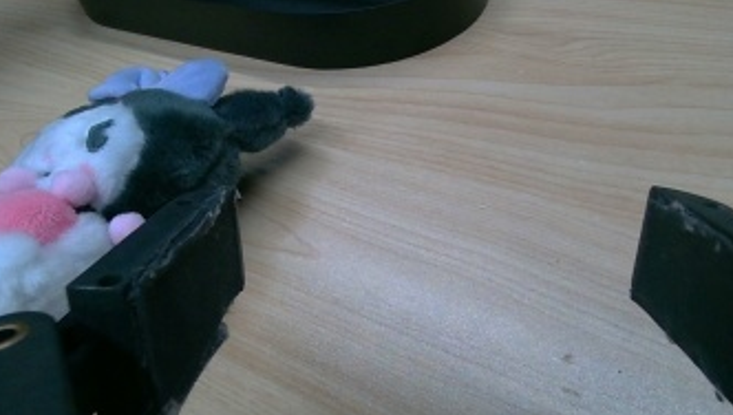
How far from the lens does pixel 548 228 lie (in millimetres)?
156

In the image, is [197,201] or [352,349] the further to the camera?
[352,349]

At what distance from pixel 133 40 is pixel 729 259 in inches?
12.38

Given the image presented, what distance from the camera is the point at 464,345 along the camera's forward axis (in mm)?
135

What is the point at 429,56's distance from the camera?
0.233 metres

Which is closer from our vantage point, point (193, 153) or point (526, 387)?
point (526, 387)

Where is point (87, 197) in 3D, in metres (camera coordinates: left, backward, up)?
(0.077, -0.137, 0.003)

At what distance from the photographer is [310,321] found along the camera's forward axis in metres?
0.148

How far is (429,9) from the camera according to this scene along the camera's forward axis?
0.221 m

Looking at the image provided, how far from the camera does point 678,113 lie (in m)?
0.181

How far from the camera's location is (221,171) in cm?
15.6

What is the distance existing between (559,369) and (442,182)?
77mm

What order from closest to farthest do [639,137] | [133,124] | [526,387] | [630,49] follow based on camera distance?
[526,387], [133,124], [639,137], [630,49]

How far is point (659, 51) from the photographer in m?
0.209

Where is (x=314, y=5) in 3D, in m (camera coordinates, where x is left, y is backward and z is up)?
(0.031, -0.285, 0.121)

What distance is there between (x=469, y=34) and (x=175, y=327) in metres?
0.215

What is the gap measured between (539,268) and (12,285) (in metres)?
0.138

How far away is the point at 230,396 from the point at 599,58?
0.203 metres

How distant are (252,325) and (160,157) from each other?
57 mm

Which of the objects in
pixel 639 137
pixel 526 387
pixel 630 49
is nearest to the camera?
pixel 526 387

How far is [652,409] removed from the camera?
0.381ft

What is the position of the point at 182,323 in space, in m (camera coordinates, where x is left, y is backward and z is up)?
(0.028, -0.074, -0.017)

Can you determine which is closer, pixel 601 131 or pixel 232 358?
pixel 232 358
